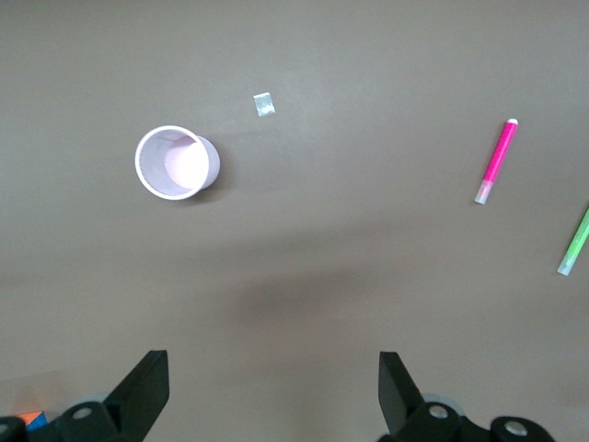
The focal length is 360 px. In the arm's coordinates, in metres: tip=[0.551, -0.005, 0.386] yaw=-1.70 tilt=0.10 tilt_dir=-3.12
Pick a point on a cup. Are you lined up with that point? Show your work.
Cup: pixel (177, 161)
Where the gripper would land: (286, 218)
Offset right in the image ~ -0.157 m
Offset up in the image ~ 0.090 m
Image right, in the arm's axes = (cos(yaw), sin(yaw)) = (cos(-1.70), sin(-1.70)) = (-0.129, -0.992)
Image up, in the arm's axes = (-sin(yaw), cos(yaw)) = (0.992, -0.129)
Move = offset right * image right + offset up * image up = -0.157 * (-0.129, -0.992) + 0.090 * (0.992, -0.129) = (0.110, 0.144) m
Goal = tip + move = (0.551, -0.005) + (0.110, 0.144) = (0.661, 0.139) m
Distance to move = sqrt(0.110**2 + 0.144**2) = 0.181 m
Lined up (within 0.02 m)? 0.181 >= 0.02, so no
